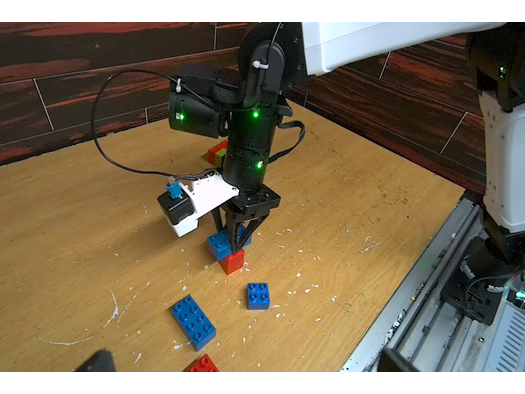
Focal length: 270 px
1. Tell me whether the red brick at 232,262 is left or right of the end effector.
left
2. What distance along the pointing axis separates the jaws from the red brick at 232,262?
Roughly 11.1 inches ahead of the tips.
